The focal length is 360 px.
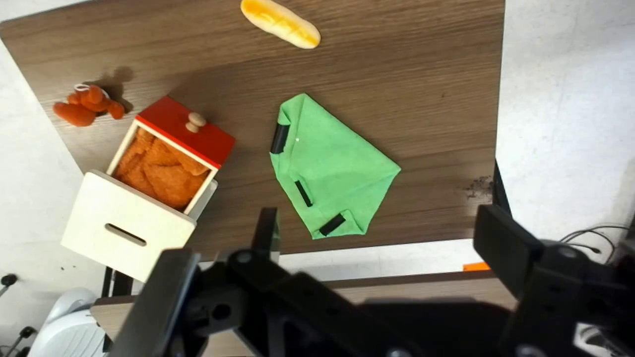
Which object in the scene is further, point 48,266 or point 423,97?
point 48,266

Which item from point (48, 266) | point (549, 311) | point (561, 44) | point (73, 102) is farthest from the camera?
point (48, 266)

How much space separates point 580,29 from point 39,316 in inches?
115.14

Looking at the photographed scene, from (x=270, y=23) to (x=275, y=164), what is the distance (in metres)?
0.198

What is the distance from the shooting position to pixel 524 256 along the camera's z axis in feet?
0.398

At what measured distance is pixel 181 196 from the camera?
51.5cm

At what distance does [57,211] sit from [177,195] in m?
1.575

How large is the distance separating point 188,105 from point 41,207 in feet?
5.388

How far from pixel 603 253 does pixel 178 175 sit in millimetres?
1696

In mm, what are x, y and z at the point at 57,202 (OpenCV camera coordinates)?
(-1201, 101, 1676)

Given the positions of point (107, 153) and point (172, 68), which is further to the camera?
point (107, 153)

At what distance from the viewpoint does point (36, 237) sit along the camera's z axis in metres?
1.807

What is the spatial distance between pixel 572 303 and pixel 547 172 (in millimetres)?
1463

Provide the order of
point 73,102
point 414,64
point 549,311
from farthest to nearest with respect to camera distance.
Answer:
point 73,102 → point 414,64 → point 549,311

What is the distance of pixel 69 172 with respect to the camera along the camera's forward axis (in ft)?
5.184

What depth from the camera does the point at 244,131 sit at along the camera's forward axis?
52.3 centimetres

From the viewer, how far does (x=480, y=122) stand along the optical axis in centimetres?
48.0

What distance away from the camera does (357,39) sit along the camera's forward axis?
1.451ft

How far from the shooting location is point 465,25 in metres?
0.423

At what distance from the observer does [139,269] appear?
0.554 meters

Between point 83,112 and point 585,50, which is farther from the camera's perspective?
point 585,50

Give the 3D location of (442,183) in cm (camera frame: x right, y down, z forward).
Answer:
(18.2, 0.5, 53.4)

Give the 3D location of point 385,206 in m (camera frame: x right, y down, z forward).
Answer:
(0.103, 0.040, 0.564)
